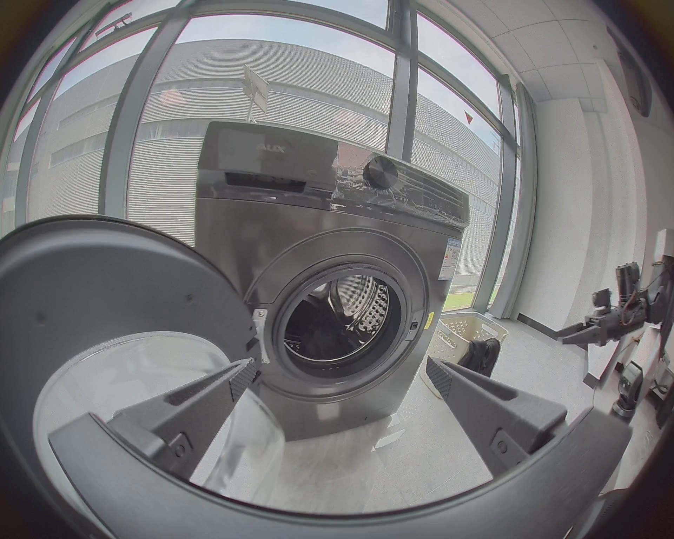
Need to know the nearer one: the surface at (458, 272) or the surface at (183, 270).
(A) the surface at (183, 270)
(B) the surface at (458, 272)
(A) the surface at (183, 270)

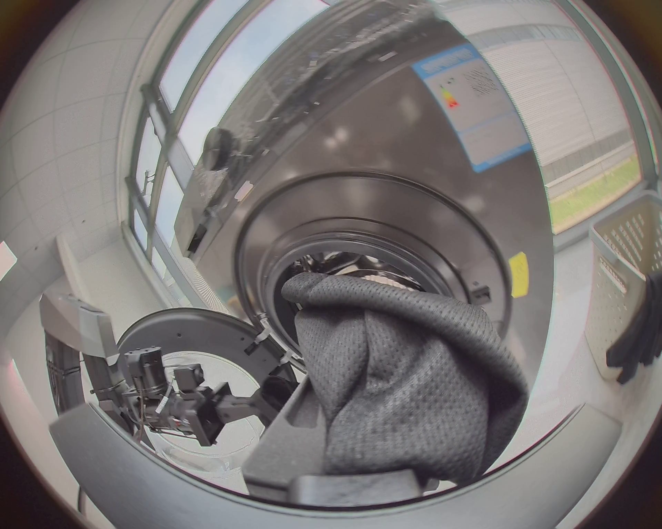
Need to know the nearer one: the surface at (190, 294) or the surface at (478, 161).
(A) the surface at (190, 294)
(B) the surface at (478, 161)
(B) the surface at (478, 161)

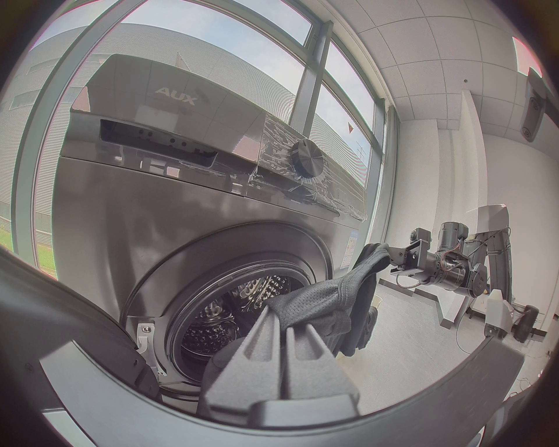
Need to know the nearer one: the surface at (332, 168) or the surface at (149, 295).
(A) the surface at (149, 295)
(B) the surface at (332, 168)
(A) the surface at (149, 295)

